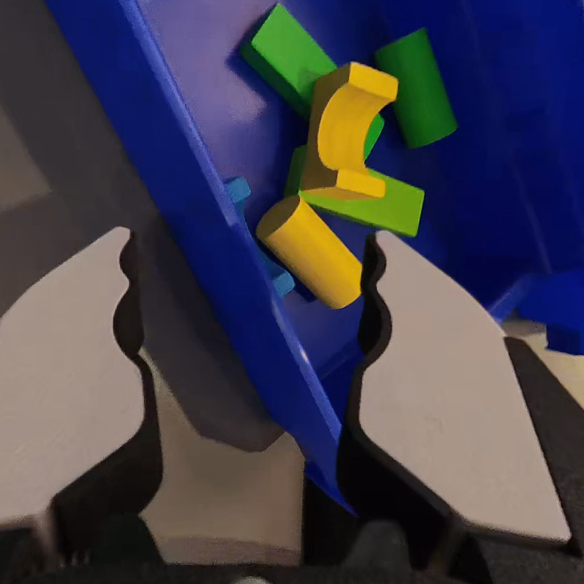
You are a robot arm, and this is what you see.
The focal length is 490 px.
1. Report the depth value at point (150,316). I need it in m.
0.238 m.
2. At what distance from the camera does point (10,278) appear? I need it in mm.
202 mm.
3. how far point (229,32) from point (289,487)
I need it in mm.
253 mm.
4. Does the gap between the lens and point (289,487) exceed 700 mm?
No.
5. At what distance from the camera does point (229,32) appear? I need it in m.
0.243 m.
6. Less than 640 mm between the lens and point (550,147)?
Yes.
